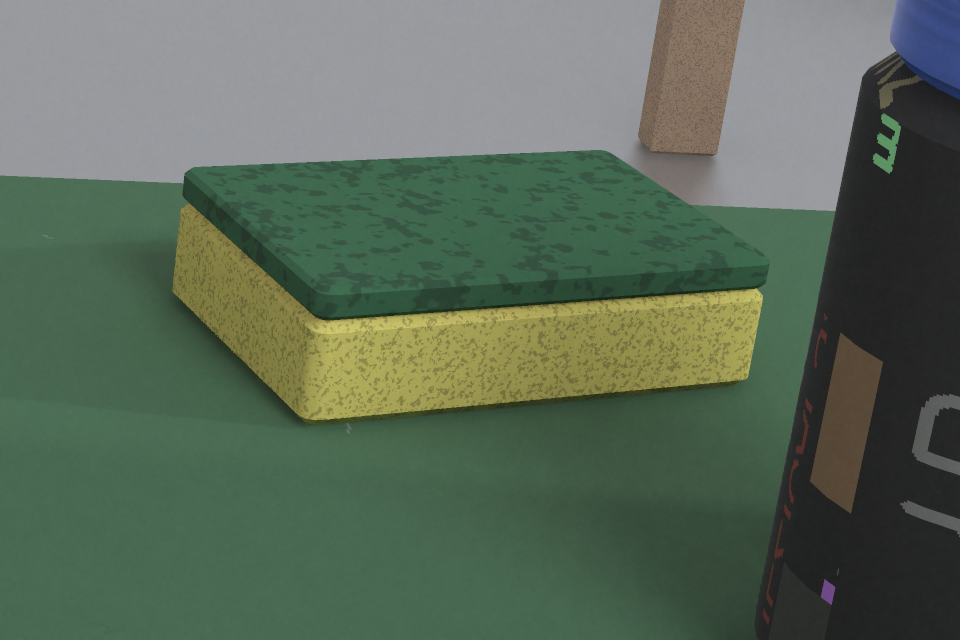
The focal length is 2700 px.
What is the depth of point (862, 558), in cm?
37.0
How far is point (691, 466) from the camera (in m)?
0.465
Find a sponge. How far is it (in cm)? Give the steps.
Position in the image: (464, 282)
Opposite edges: (180, 299), (767, 274)
Size in pixels = √((767 - 180)² + (299 - 274)²) = 588 px
True size ≈ 10.7 cm
Distance = focal length · true size / size in pixels = 2700 · 10.7 / 588 = 49.1 cm
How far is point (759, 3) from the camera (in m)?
3.959
